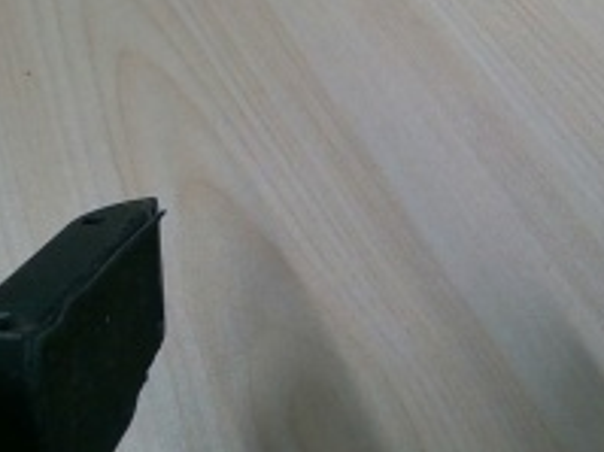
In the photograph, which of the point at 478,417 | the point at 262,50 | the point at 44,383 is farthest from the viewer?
the point at 262,50

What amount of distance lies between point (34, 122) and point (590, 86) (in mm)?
130

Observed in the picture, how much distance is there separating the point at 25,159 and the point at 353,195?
0.078 metres

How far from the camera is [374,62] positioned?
153 mm

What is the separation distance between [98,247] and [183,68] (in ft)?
0.296

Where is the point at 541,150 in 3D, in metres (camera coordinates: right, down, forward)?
(0.051, -0.016, 0.136)

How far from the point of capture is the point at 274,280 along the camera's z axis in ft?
0.438

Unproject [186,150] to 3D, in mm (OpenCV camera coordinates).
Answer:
(-26, -17, 151)

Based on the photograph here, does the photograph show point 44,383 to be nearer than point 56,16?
Yes

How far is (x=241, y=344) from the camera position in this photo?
0.129 m

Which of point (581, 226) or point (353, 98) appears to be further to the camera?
point (353, 98)

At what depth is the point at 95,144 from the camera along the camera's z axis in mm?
156

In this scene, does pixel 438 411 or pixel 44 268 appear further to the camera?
pixel 438 411

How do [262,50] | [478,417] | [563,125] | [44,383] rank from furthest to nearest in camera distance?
[262,50] → [563,125] → [478,417] → [44,383]

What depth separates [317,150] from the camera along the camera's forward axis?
14.5 cm

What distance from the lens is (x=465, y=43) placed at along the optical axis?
151 millimetres

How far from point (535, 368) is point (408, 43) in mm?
80

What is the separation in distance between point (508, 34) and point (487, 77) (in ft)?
0.045

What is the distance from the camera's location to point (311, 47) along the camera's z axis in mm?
158

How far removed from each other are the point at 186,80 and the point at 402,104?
0.172ft

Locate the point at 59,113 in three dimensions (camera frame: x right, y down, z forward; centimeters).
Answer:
(-5.8, -2.7, 16.1)

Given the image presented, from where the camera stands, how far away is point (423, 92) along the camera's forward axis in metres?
0.147

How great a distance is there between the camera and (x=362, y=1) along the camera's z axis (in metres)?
0.162
